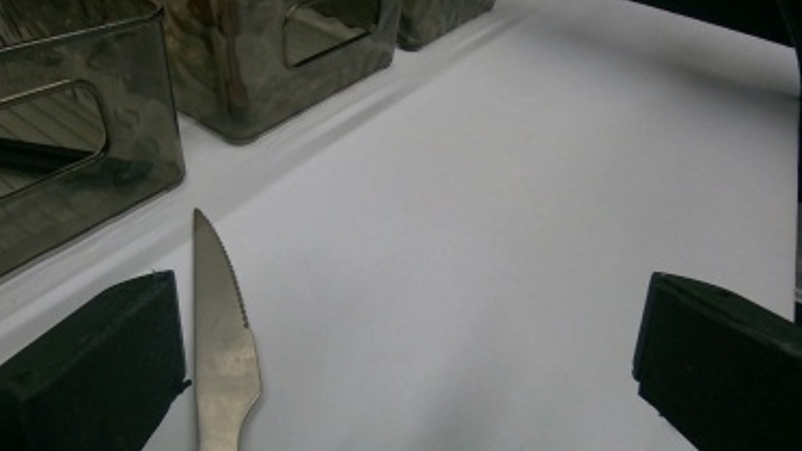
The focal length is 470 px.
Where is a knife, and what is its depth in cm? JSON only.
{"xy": [227, 383], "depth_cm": 15.6}
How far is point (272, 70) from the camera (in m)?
0.234
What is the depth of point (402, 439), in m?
0.153
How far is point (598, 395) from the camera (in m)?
0.173
